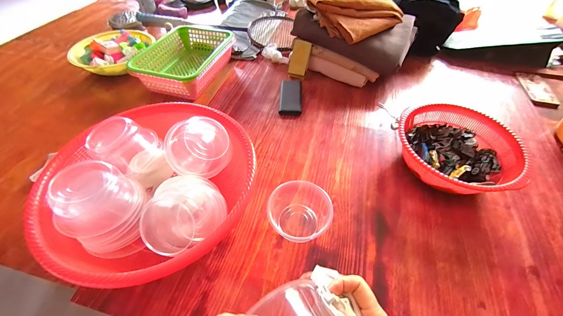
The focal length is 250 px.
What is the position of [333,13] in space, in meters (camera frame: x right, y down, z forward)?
(0.144, -0.403, 0.685)

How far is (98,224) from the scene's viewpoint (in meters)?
0.365

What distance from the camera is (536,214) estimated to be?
48.8 cm

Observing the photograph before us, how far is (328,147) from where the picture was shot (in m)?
0.602

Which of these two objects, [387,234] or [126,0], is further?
[126,0]

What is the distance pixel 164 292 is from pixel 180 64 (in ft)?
2.311

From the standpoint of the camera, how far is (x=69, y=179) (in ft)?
1.179

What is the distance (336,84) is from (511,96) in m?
0.510

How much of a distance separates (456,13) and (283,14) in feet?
2.159

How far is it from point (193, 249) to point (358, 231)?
0.300 meters

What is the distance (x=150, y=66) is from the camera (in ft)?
2.471

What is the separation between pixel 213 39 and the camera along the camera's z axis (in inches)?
34.07

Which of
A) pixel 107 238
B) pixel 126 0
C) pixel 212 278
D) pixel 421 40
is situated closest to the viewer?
pixel 107 238

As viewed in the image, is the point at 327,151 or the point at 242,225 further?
the point at 327,151

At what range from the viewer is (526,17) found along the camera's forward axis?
44.33 inches

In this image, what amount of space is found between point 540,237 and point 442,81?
52.2 cm

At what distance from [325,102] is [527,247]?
0.530 metres

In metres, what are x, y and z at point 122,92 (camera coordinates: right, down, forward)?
(-0.487, -0.202, 0.750)

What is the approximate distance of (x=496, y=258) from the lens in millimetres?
438

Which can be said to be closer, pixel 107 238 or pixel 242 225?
pixel 107 238

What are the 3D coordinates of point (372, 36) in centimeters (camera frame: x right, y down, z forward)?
(25.4, -34.0, 68.9)

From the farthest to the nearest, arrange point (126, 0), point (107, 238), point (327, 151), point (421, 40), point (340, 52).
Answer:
1. point (126, 0)
2. point (421, 40)
3. point (340, 52)
4. point (327, 151)
5. point (107, 238)

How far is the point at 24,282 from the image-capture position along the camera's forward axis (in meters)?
0.870
